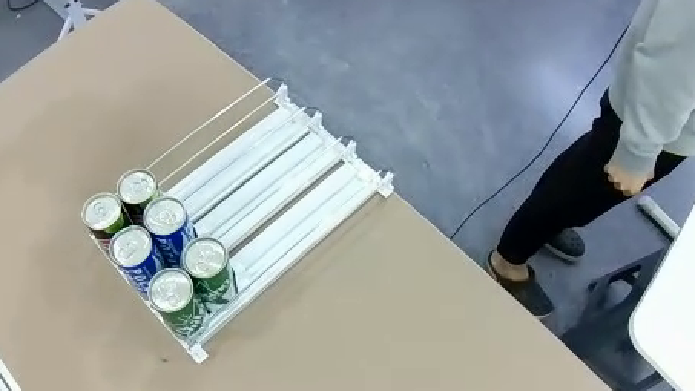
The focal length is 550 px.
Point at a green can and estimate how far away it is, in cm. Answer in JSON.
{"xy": [174, 298], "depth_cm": 59.8}
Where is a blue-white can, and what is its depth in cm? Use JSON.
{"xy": [164, 216], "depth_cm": 63.3}
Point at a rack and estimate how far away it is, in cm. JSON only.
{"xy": [273, 193], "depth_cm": 80.3}
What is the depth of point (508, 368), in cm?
72.2
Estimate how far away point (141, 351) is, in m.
0.715
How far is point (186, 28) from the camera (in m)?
0.939
